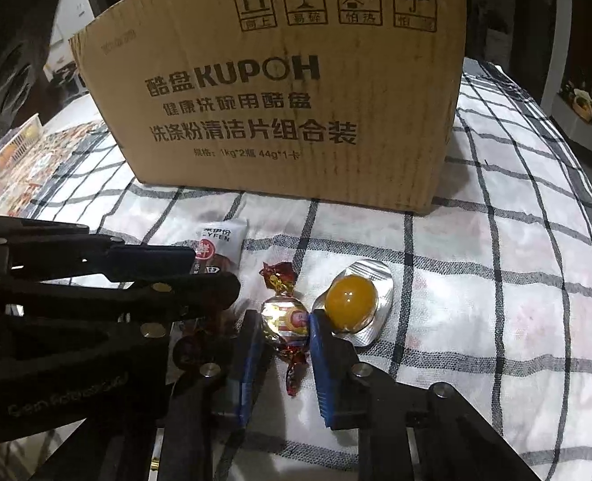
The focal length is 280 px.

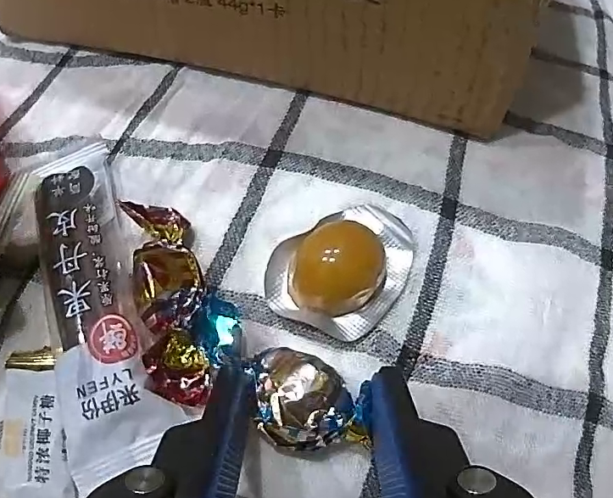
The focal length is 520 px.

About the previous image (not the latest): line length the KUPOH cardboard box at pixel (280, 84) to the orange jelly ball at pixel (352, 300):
10.5 centimeters
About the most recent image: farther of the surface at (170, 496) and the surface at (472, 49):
the surface at (472, 49)
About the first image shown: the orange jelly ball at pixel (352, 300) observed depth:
12.0 centimeters
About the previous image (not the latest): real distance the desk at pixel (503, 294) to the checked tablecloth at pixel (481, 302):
1.8 centimeters
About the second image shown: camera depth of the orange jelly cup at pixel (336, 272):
14.0 centimeters
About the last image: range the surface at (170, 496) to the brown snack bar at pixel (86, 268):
8.1 centimeters
